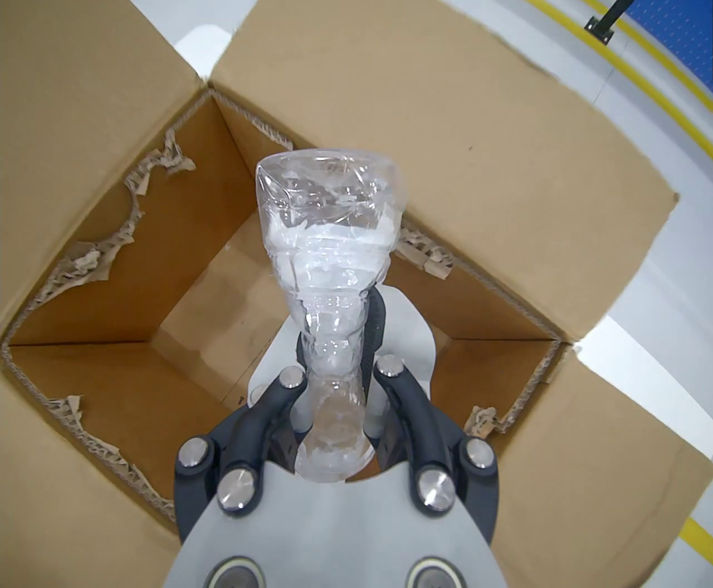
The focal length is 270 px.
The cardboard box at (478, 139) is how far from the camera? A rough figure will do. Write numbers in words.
seventeen centimetres
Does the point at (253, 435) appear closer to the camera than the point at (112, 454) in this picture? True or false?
true
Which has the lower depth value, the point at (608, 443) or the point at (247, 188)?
the point at (608, 443)
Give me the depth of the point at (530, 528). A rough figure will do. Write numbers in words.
sixteen centimetres
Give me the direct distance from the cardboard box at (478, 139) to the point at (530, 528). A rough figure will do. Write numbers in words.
twenty-five centimetres
